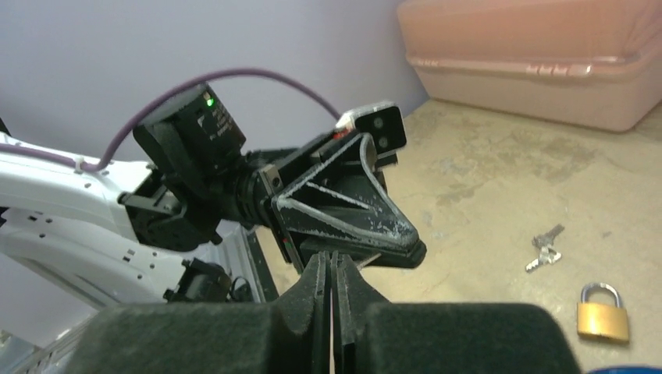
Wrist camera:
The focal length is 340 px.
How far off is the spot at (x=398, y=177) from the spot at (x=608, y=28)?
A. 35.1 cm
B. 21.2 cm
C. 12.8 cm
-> A
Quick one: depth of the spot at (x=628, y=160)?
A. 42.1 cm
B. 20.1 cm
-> A
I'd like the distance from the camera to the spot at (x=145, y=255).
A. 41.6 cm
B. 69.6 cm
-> A
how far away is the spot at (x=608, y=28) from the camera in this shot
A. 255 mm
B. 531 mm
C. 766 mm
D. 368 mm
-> D
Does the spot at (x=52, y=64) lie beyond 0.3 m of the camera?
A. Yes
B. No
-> A
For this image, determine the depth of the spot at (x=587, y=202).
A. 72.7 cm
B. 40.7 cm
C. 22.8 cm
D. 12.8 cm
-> B
